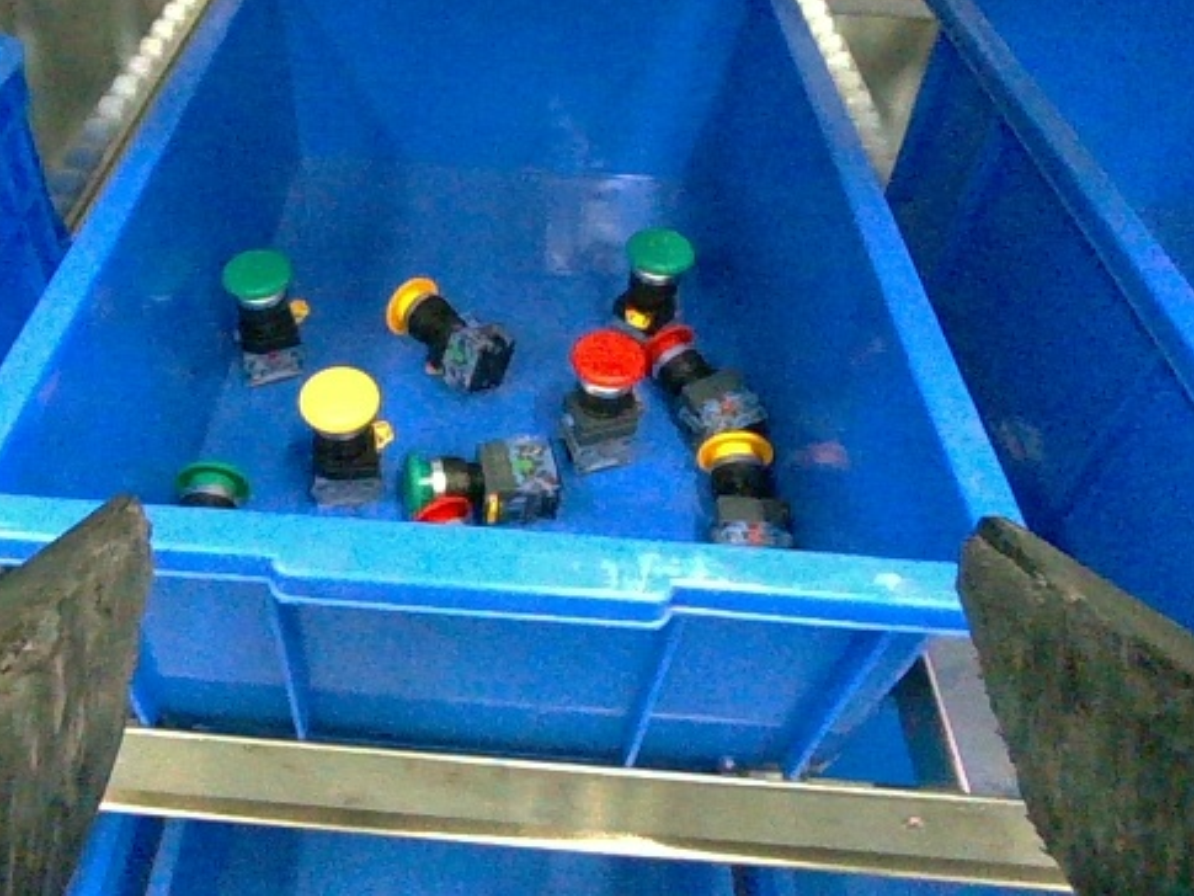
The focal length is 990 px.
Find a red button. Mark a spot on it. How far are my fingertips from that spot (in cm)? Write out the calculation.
Where the fingertips would meet: pixel (540, 526), depth ~ 10.2 cm
Red button: pixel (609, 363), depth ~ 51.6 cm
Forward = object depth - fingertip depth = 51.6 - 10.2 = 41.4 cm
Right of the fingertips ~ 7.2 cm
Down from the fingertips ~ 0.1 cm
Straight-line distance = sqrt(forward**2 + right**2 + down**2) = sqrt(41.4**2 + 7.2**2 + 0.1**2) = 42.0 cm
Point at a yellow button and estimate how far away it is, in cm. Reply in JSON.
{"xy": [338, 400], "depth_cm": 48.8}
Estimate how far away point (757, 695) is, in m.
0.37
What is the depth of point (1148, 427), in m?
0.40
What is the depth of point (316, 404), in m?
0.49
